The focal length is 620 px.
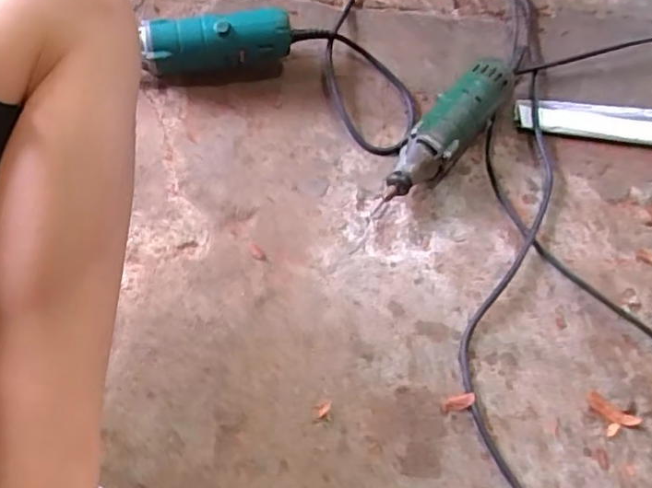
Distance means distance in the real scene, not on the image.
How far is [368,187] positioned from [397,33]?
205 millimetres

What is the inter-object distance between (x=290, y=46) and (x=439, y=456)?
432mm

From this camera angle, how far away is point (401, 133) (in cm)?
65.7

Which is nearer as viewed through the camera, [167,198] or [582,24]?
[167,198]

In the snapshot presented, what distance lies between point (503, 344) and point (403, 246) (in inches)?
4.87

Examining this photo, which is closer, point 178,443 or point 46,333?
point 46,333

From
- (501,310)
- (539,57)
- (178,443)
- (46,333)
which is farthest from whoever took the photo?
(539,57)

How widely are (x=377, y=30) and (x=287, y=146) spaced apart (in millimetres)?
185

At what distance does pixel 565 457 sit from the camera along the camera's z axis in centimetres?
51.2

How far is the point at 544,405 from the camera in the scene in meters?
0.531

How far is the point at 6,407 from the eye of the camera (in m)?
0.344

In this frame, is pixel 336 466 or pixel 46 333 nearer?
pixel 46 333

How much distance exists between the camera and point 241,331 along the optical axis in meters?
0.531

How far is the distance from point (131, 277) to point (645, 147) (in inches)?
21.16

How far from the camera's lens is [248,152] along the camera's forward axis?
630 mm

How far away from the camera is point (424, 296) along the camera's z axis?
56.9 cm

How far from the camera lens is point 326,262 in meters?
0.575

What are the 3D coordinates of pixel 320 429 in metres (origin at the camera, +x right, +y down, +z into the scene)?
(-0.005, 0.147, 0.499)

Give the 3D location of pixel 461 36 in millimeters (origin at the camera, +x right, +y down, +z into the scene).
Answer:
(152, -235, 713)

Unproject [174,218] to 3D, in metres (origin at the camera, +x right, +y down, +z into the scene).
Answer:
(-0.141, -0.024, 0.573)

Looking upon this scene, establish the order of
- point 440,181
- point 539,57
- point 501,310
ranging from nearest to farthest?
point 501,310
point 440,181
point 539,57

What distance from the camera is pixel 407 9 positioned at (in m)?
0.725

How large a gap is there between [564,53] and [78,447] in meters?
0.638
